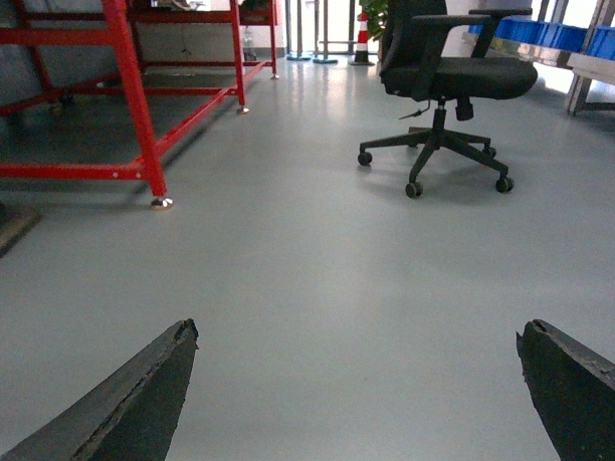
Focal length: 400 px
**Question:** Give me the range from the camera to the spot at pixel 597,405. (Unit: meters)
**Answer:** Its depth is about 0.07 m.

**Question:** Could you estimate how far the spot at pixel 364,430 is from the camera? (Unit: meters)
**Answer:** Estimated at 0.69 m.

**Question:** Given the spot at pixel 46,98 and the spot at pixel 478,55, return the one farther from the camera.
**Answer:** Probably the spot at pixel 46,98.

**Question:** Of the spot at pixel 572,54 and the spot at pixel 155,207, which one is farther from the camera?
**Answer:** The spot at pixel 572,54 is further.

